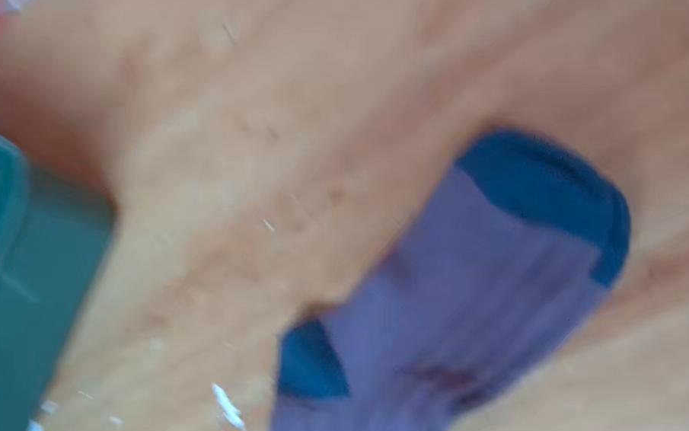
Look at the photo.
**Question:** depth check: the purple sock @ (387, 391) vs the green divided tray @ (31, 330), which is farther
**Answer:** green divided tray

**Question:** depth check: the surface at (155, 26) vs the surface at (547, 365), which is farther
**Answer:** surface at (155, 26)

**Question:** depth check: the surface at (93, 302) vs the surface at (541, 269), which is farther
**Answer:** surface at (93, 302)

**Question:** depth check: the surface at (231, 124) vs the surface at (429, 278), which is farther
**Answer:** surface at (231, 124)

**Question:** Report the depth value at the surface at (218, 91). Report lengths in centimetres. Leave out the unit.
**Answer:** 34.6

**Question:** Give me the direct distance from the purple sock @ (387, 391) to the green divided tray @ (31, 330). Report lengths in centimetres. Leave out the unit.
**Answer:** 24.2

